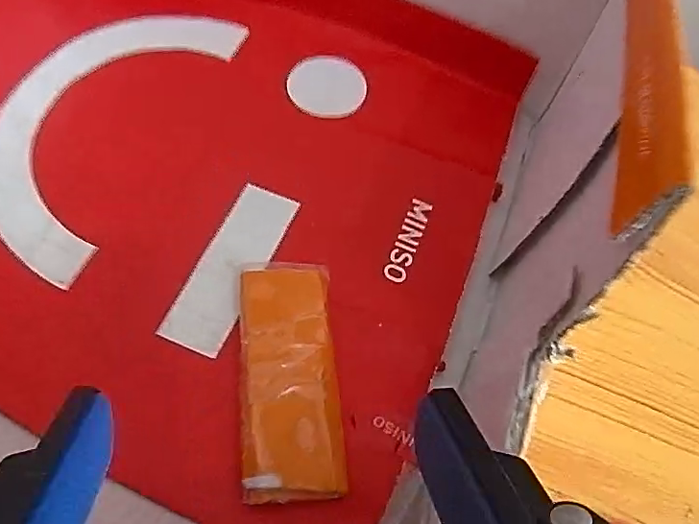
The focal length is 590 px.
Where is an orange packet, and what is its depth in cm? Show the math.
Pixel: (292, 389)
Edge pixels: (239, 385), (337, 380)
Size in pixels = √((337 - 239)² + (385 - 380)²) = 98 px
Actual size ≈ 3.1 cm
Distance = focal length · actual size / size in pixels = 590 · 3.1 / 98 = 18.7 cm
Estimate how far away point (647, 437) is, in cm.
18.1
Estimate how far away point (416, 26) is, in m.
0.240
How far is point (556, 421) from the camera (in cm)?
18.4
